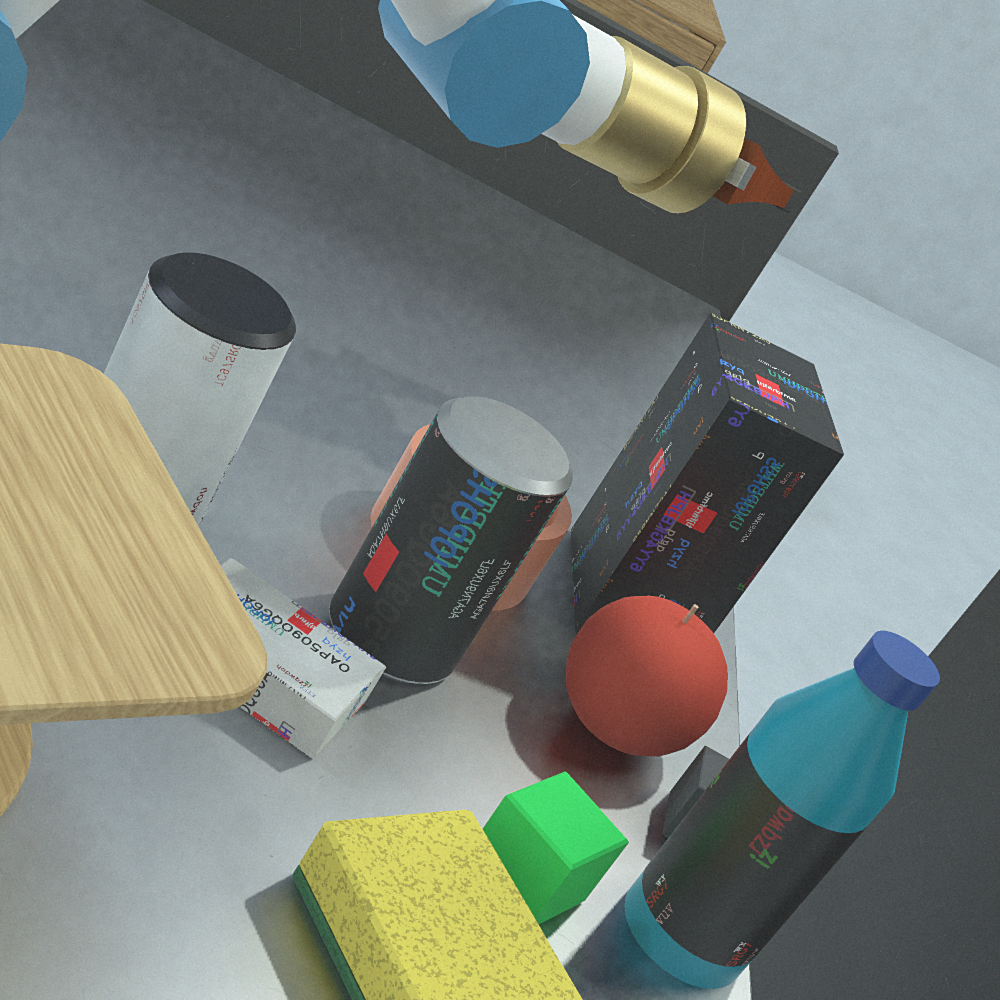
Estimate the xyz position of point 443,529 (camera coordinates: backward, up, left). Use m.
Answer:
(-0.695, -0.013, 0.024)

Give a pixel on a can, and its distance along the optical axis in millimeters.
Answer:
(200, 364), 668 millimeters

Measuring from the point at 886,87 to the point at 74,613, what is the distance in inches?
141.48

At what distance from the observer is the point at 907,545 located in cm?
297.8

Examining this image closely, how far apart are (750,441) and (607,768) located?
0.561 feet

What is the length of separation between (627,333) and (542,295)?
0.235 ft

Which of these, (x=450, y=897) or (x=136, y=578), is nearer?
(x=136, y=578)

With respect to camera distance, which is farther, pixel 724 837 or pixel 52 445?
pixel 724 837

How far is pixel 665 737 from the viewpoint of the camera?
74.9 centimetres

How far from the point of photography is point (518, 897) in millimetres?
618

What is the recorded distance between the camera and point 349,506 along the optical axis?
838 mm

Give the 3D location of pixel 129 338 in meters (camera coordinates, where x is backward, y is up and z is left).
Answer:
(-0.681, 0.067, 0.155)

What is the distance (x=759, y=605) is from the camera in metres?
2.516

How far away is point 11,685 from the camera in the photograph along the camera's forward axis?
47.4 cm

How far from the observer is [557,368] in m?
1.098

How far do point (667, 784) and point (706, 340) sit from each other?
229 mm

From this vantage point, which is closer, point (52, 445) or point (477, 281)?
point (52, 445)

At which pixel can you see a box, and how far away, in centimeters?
(707,478), 79.8 centimeters

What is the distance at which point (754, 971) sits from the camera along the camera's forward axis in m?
1.539
